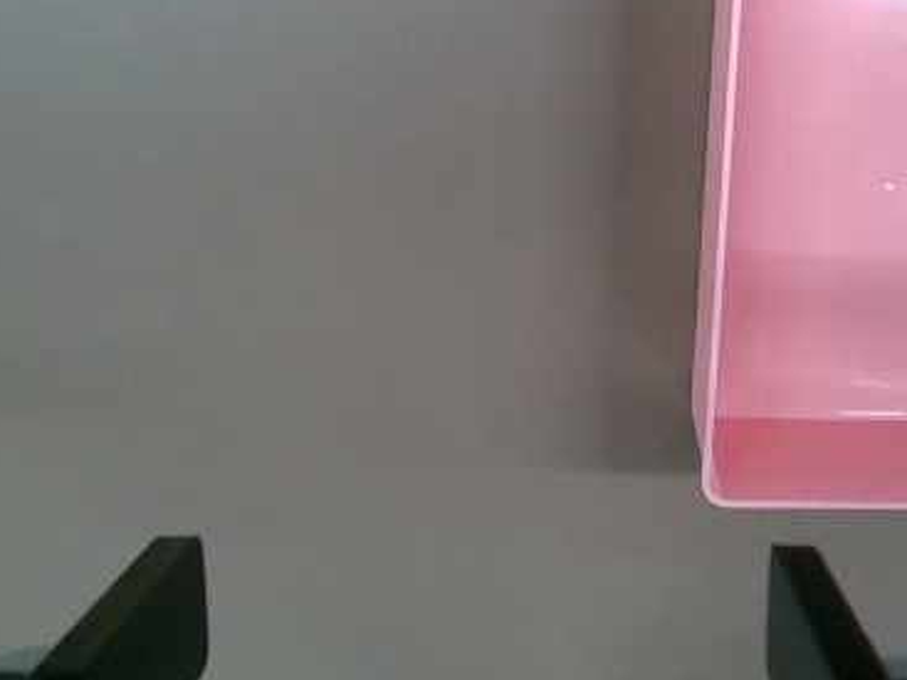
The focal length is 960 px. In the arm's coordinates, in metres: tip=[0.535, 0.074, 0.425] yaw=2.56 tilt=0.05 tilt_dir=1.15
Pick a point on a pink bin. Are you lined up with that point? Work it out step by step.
Pink bin: at (717, 211)
Spot straight below the gripper: (529, 200)
Gap right in the picture ≈ 0.100 m
Gap up in the picture ≈ 0.005 m
Picture right, in the arm's axes = (cos(yaw), sin(yaw)) = (cos(2.56), sin(2.56)) = (-0.836, 0.549)
Picture up, in the arm's axes = (-sin(yaw), cos(yaw)) = (-0.549, -0.836)
Move = gap right · picture right + gap up · picture up = 0.100 · (-0.836, 0.549) + 0.005 · (-0.549, -0.836) = (-0.086, 0.051) m
Goal = tip + move = (0.535, 0.074) + (-0.086, 0.051) = (0.449, 0.125) m
Distance to move = √((-0.086)² + 0.051²) = 0.100 m
Lined up (within 0.02 m)? 0.100 ≥ 0.02, so no
